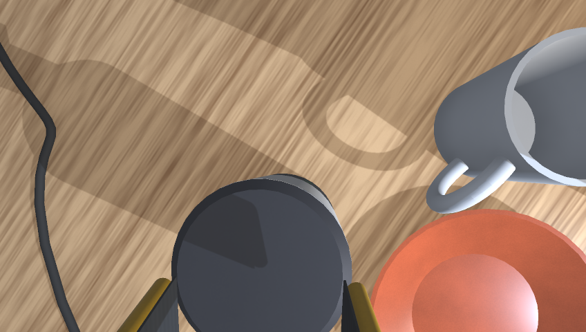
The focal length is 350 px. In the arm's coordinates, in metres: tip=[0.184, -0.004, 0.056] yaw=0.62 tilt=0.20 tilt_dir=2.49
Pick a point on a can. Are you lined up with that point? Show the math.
Can: pixel (262, 259)
Spot straight below the gripper: (270, 282)
Error right in the picture ≈ -0.004 m
Error up in the picture ≈ 0.009 m
Picture right, in the arm's axes = (cos(yaw), sin(yaw)) = (cos(0.62), sin(0.62)) = (0.814, 0.581)
Picture up, in the arm's axes = (-sin(yaw), cos(yaw)) = (-0.581, 0.814)
Move = error right × picture right + error up × picture up = -0.004 × (0.814, 0.581) + 0.009 × (-0.581, 0.814) = (-0.008, 0.005) m
New position = tip + move = (0.184, -0.004) + (-0.008, 0.005) = (0.176, 0.001) m
Distance to move = √((-0.008)² + 0.005²) = 0.009 m
Lined up (within 0.02 m)? 0.009 < 0.02, so yes
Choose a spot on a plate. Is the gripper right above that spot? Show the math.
Plate: pixel (483, 277)
Spot straight below the gripper: (270, 282)
Error right in the picture ≈ 0.131 m
Error up in the picture ≈ -0.027 m
Picture right, in the arm's axes = (cos(yaw), sin(yaw)) = (cos(0.62), sin(0.62)) = (0.814, 0.581)
Picture up, in the arm's axes = (-sin(yaw), cos(yaw)) = (-0.581, 0.814)
Move = error right × picture right + error up × picture up = 0.131 × (0.814, 0.581) + (-0.027) × (-0.581, 0.814) = (0.122, 0.054) m
New position = tip + move = (0.184, -0.004) + (0.122, 0.054) = (0.306, 0.050) m
Distance to move = √(0.122² + 0.054²) = 0.133 m
Lined up (within 0.02 m)? 0.133 ≥ 0.02, so no
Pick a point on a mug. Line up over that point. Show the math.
Mug: pixel (537, 119)
Spot straight below the gripper: (270, 282)
Error right in the picture ≈ 0.162 m
Error up in the picture ≈ 0.080 m
Picture right, in the arm's axes = (cos(yaw), sin(yaw)) = (cos(0.62), sin(0.62)) = (0.814, 0.581)
Picture up, in the arm's axes = (-sin(yaw), cos(yaw)) = (-0.581, 0.814)
Move = error right × picture right + error up × picture up = 0.162 × (0.814, 0.581) + 0.080 × (-0.581, 0.814) = (0.085, 0.159) m
New position = tip + move = (0.184, -0.004) + (0.085, 0.159) = (0.269, 0.155) m
Distance to move = √(0.085² + 0.159²) = 0.180 m
Lined up before moving (within 0.02 m)? 0.180 ≥ 0.02, so no
